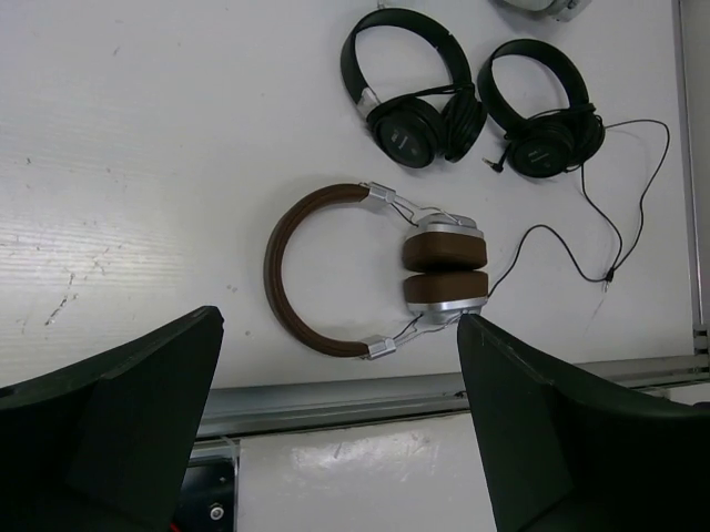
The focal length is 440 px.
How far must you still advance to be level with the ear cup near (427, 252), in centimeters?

18.6 centimeters

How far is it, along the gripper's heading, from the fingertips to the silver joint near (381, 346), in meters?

0.125 meters

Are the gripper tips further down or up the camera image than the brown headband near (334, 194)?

down

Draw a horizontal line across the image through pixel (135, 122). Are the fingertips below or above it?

below

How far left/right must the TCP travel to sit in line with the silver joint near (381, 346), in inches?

1.2 inches right

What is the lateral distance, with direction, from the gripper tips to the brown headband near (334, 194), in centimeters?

1.4 centimeters left

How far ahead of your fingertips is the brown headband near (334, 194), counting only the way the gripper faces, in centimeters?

21.5 centimeters

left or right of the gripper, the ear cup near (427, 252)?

right

